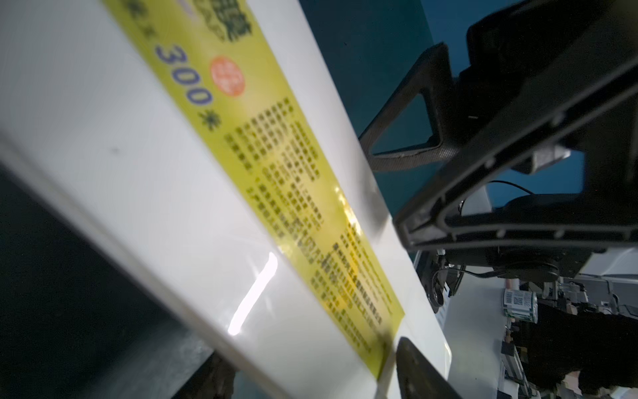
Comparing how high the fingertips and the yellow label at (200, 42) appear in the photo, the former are lower.
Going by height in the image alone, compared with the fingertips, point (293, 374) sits lower.
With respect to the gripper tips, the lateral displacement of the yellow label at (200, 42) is 26 mm to the left.
